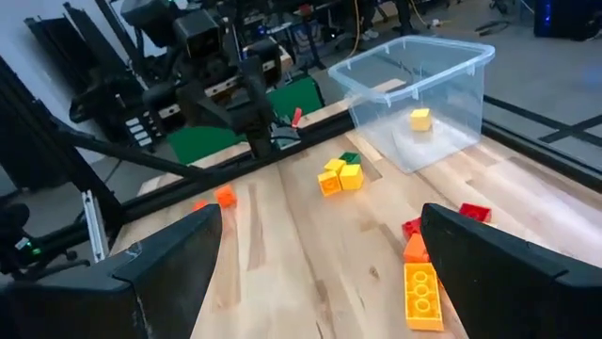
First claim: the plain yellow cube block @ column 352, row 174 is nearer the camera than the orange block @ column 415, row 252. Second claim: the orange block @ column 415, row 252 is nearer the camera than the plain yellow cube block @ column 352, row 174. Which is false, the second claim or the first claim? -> the first claim
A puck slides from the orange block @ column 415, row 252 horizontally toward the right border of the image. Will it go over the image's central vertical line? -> no
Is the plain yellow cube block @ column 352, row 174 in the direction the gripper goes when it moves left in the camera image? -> no
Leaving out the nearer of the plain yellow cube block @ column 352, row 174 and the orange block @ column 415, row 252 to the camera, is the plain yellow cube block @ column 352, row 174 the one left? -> yes
